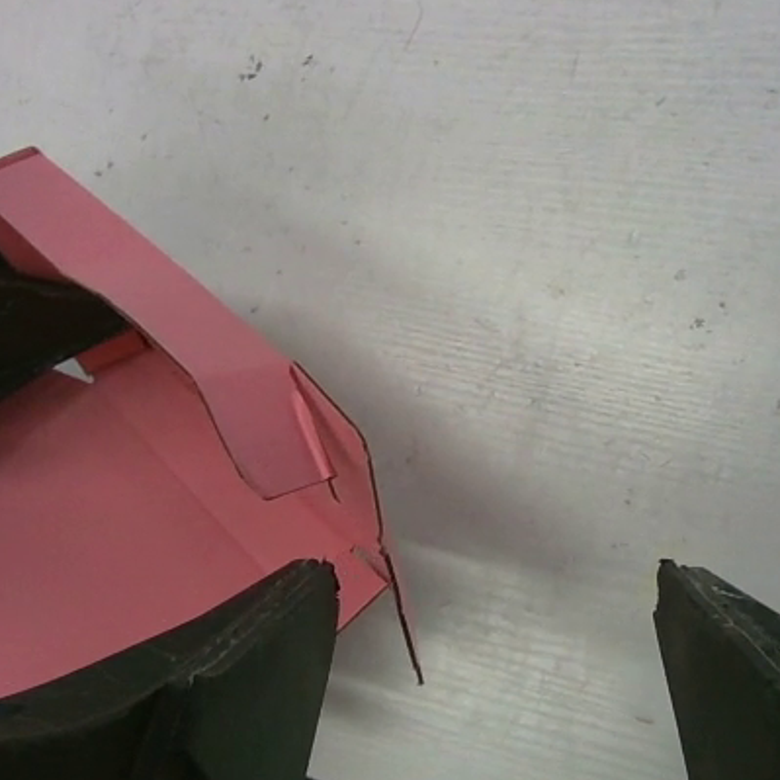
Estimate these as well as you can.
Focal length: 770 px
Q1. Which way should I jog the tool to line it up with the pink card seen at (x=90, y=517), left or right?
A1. left

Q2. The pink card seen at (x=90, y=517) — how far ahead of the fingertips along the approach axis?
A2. 5.7 cm

